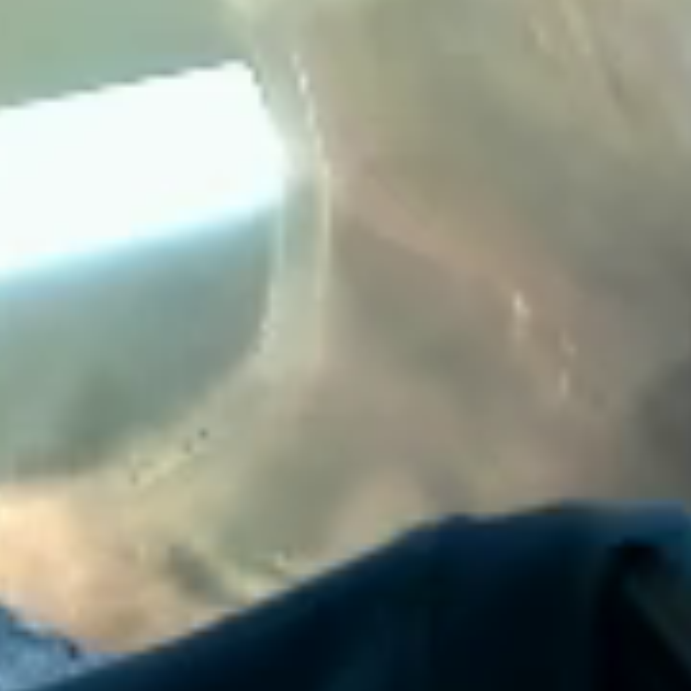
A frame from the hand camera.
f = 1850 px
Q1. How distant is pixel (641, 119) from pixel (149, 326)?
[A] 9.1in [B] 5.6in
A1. A

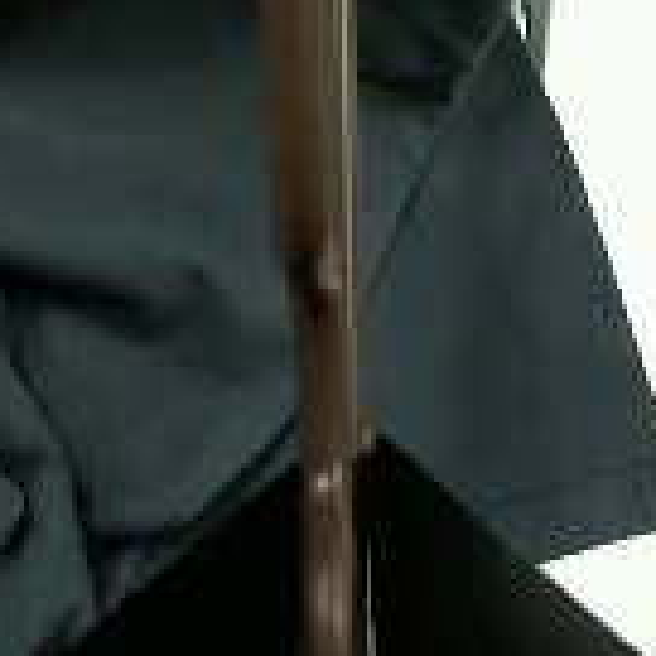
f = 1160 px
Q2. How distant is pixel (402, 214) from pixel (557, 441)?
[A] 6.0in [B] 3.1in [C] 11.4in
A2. B

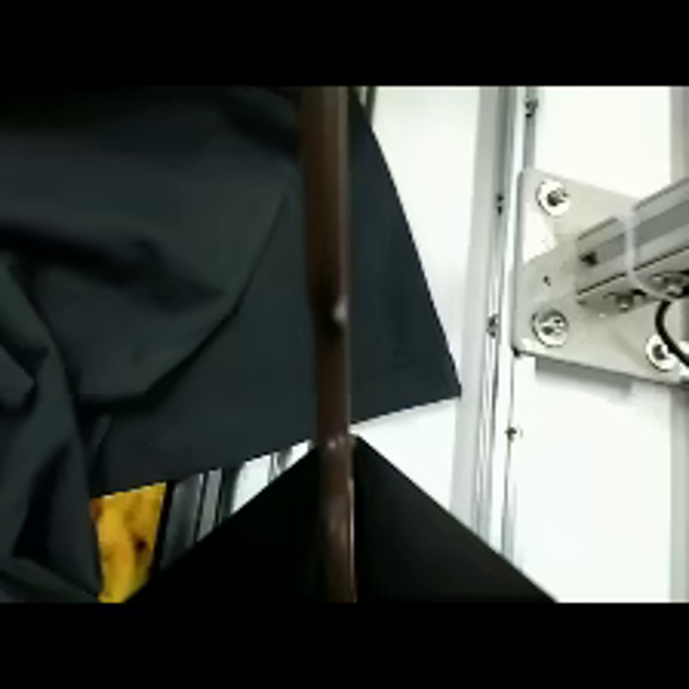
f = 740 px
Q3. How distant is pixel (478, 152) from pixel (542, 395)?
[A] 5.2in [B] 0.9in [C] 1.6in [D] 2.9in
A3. A

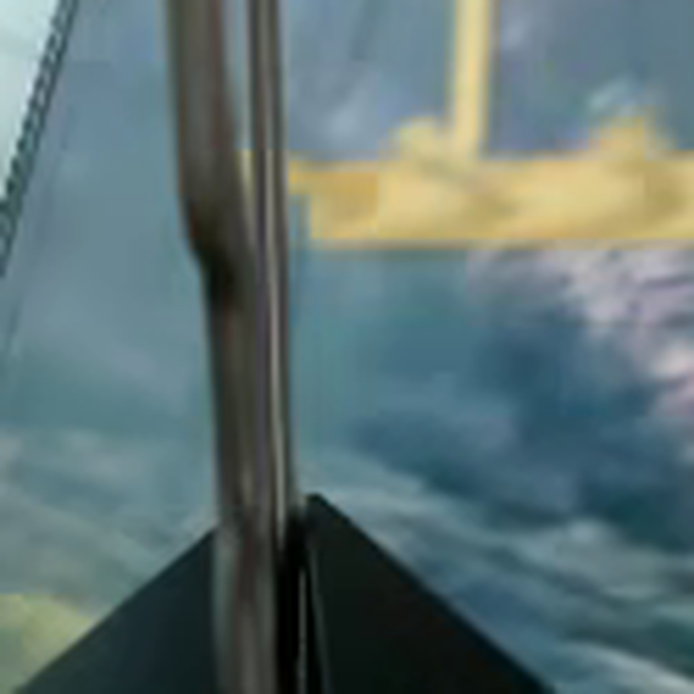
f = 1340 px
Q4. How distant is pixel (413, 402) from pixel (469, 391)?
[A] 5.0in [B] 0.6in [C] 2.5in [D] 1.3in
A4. B

